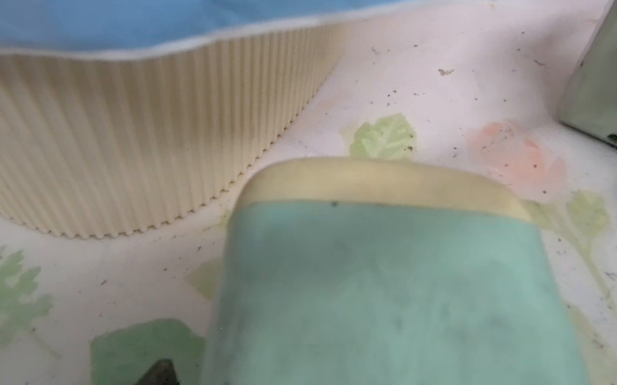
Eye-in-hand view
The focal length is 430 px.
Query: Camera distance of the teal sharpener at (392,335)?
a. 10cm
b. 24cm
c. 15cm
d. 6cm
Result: d
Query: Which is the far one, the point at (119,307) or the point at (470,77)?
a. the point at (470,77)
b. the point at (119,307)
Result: a
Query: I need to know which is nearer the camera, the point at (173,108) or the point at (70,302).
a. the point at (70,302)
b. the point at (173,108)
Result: b
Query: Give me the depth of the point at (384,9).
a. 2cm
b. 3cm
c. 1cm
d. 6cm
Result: d
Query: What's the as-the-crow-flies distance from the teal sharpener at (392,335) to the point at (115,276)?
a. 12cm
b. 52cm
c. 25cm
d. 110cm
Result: a
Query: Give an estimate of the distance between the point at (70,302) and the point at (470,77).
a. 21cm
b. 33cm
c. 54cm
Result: a
